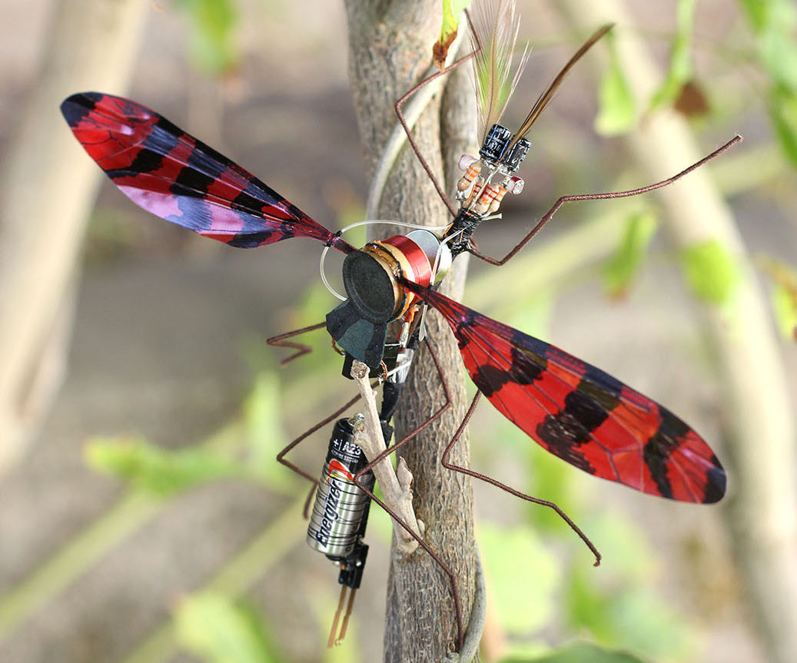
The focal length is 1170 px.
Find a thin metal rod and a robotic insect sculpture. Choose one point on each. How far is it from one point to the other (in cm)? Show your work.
Thin metal rod: pixel (599, 197), depth ≈ 22.6 cm
Robotic insect sculpture: pixel (396, 318), depth ≈ 22.0 cm
Difference across the image ≈ 4.5 cm
Depth difference = 22.6 - 22.0 = 0.6 cm
Distance = √(difference across the image² + depth difference²) = √(4.5² + 0.6²) = 4.5 cm
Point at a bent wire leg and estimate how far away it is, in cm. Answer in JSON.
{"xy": [404, 522], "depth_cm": 22.5}
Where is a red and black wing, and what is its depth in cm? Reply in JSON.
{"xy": [582, 409], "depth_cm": 22.5}
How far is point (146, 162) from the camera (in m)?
0.247
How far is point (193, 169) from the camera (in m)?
0.247
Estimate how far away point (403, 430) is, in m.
0.244
